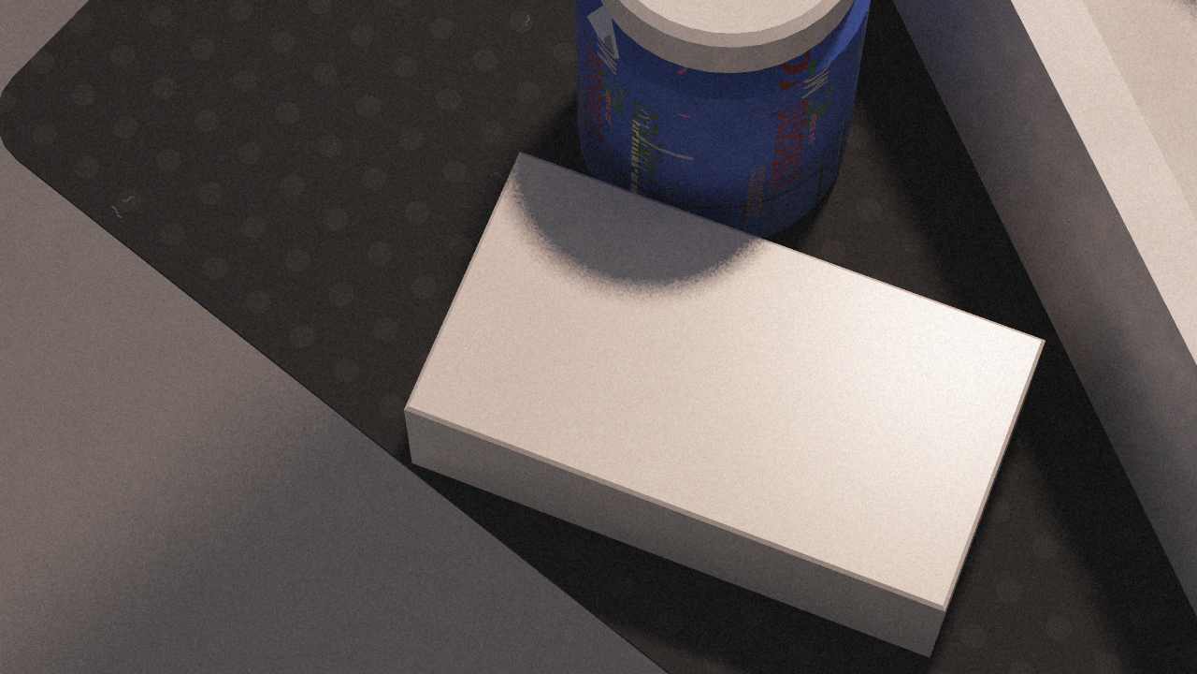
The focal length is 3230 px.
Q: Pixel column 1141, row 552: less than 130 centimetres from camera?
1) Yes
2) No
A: 1) Yes
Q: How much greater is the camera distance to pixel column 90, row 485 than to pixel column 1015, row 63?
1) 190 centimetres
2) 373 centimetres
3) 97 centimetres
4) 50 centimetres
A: 3) 97 centimetres
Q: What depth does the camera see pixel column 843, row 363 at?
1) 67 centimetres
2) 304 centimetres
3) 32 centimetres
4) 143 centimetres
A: 1) 67 centimetres
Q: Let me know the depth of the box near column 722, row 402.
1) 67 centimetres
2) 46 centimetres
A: 1) 67 centimetres
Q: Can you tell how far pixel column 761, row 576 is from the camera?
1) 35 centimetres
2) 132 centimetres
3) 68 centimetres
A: 3) 68 centimetres
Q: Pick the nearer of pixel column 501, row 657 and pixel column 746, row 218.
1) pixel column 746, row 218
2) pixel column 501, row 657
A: 1) pixel column 746, row 218
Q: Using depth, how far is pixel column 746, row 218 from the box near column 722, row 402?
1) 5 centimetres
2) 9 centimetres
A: 1) 5 centimetres
